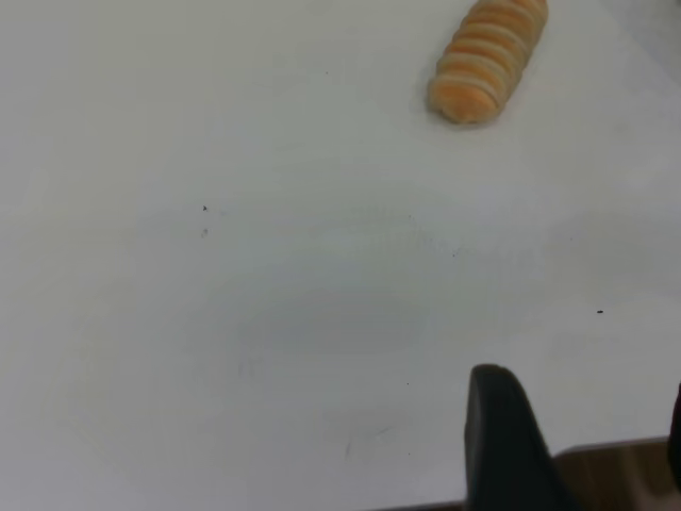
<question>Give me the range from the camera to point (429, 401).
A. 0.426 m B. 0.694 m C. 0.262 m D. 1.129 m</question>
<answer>A. 0.426 m</answer>
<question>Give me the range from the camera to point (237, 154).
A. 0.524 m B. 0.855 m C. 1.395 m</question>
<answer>A. 0.524 m</answer>
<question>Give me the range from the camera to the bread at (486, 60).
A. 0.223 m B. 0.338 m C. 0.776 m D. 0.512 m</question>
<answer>D. 0.512 m</answer>
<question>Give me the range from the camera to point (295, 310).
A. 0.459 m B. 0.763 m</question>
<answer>A. 0.459 m</answer>
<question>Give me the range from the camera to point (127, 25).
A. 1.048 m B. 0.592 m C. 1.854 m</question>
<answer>B. 0.592 m</answer>
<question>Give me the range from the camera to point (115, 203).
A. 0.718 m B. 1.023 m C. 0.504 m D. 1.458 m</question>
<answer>C. 0.504 m</answer>
